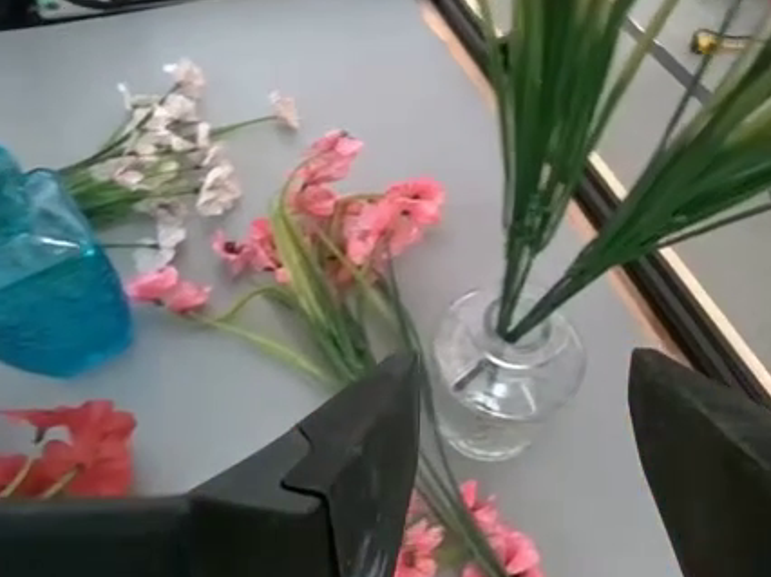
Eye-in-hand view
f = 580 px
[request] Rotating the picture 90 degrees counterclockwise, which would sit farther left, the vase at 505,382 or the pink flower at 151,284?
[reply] The pink flower.
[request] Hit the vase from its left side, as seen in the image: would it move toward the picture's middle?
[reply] No.
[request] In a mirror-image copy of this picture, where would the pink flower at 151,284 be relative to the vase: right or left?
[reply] Right.
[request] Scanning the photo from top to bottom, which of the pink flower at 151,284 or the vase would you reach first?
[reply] The pink flower.
